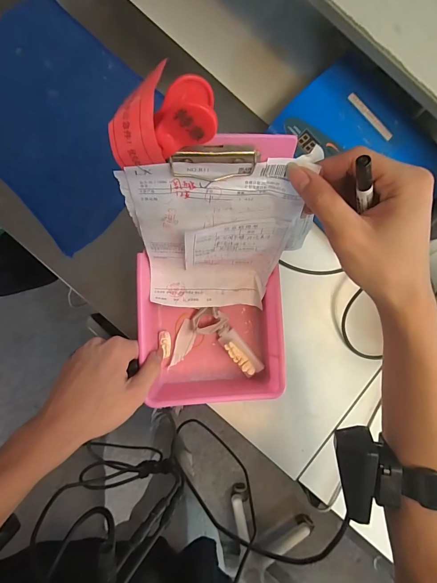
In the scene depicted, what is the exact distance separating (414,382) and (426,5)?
0.43 meters

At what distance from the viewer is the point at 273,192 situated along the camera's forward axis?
0.27 meters

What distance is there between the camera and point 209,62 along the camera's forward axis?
1.584 ft

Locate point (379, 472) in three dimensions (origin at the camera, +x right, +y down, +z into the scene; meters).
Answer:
(0.124, 0.139, 0.246)

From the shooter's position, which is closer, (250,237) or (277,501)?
(250,237)

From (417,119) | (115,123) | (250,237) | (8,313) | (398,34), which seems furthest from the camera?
(8,313)

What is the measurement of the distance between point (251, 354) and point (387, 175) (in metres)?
0.25

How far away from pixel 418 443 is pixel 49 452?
29.0 centimetres

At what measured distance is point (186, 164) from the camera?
242mm

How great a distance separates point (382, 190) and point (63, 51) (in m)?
0.49

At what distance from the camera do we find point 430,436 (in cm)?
24.0

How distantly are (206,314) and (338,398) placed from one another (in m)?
0.23

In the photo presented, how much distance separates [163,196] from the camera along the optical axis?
26.7 cm

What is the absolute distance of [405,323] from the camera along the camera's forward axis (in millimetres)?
237

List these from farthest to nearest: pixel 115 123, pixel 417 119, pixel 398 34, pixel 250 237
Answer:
pixel 417 119 → pixel 398 34 → pixel 250 237 → pixel 115 123

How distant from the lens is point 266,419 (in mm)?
449

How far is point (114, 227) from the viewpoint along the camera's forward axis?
428 millimetres

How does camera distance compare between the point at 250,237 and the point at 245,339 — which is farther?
the point at 245,339

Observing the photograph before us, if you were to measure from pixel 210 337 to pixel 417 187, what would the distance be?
277 mm

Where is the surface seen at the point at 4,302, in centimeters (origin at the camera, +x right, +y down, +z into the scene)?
(-80.6, 4.1, 120.3)

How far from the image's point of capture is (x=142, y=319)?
347 millimetres

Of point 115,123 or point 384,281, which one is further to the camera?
point 384,281

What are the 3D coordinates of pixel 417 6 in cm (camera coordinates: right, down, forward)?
(23.0, -33.0, 37.1)
